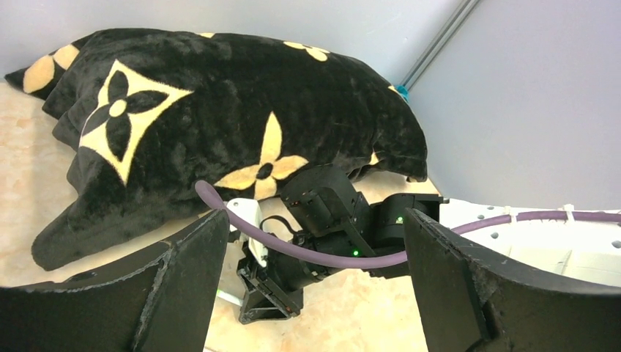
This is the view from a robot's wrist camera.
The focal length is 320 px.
Input: What is the Euclidean distance between the surface at (22, 263) and the surface at (430, 138)?
1: 7.2 in
2: 21.4 in
3: 36.8 in
4: 12.4 in
Output: 3
Input: Taking 72 in as the threshold, is the surface at (430, 138) beyond it from the camera?
1: No
2: Yes
Output: 1
Input: What distance is the surface at (29, 186) from the camera at?
1: 16.9 in
2: 37.0 in
Output: 1
Input: Can you tell how far the surface at (296, 90) is from the camera?
1: 4.2 in
2: 9.0 in
3: 41.4 in
4: 19.3 in
Output: 4
Input: How far is the surface at (22, 263) from me, looking through this camera?
1: 9.1 in
2: 14.8 in
Output: 2
